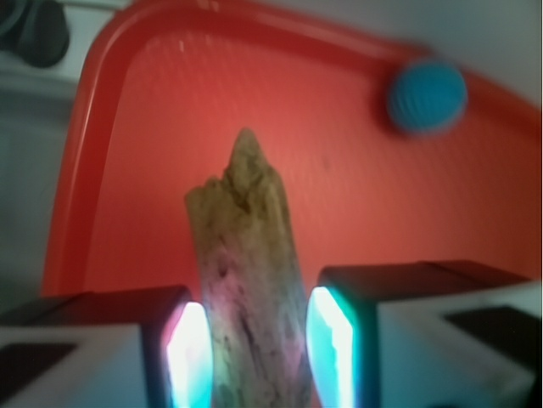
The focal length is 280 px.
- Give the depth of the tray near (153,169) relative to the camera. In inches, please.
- 6.2 in.
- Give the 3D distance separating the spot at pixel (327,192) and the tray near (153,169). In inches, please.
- 4.0 in.
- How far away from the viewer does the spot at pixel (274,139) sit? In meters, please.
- 0.161 m.
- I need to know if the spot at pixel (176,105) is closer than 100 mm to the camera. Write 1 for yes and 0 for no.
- 0
